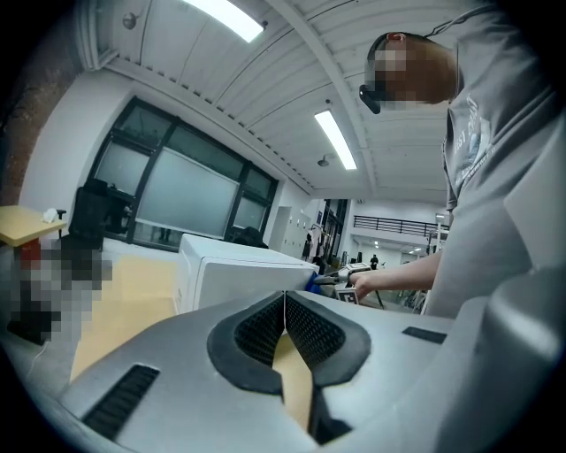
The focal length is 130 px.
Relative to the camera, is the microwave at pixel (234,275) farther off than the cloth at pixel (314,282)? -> No.
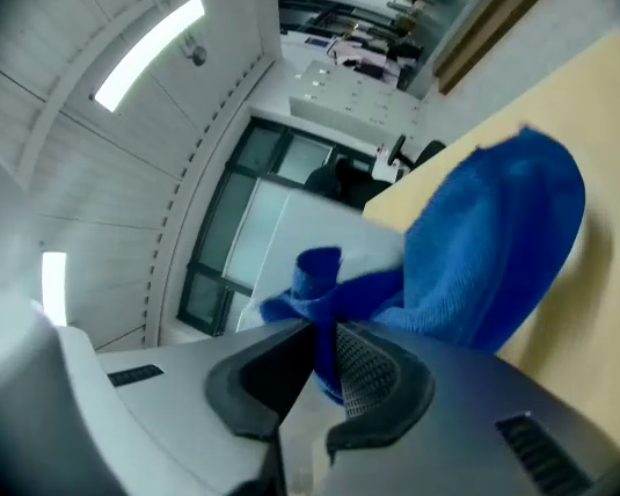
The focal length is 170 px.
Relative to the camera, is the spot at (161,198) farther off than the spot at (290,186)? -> No.
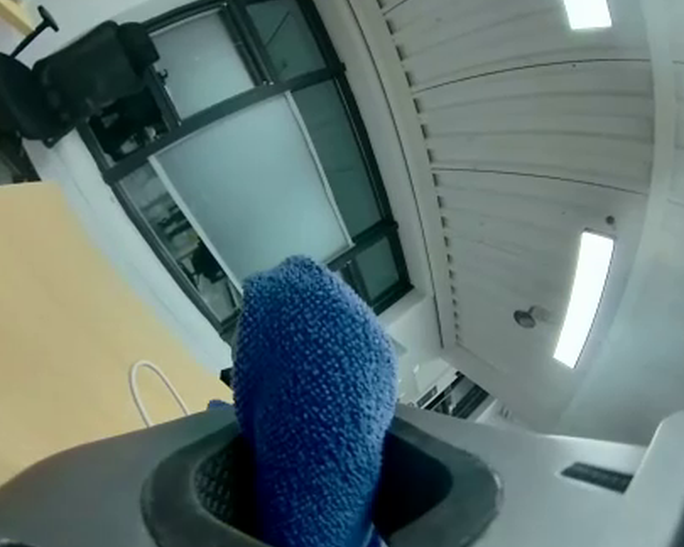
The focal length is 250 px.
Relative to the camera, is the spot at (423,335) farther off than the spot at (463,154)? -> Yes.
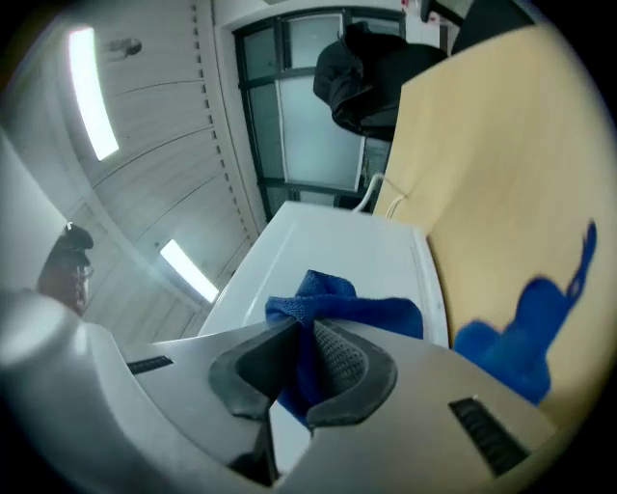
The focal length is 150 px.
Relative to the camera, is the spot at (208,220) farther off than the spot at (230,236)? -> No.
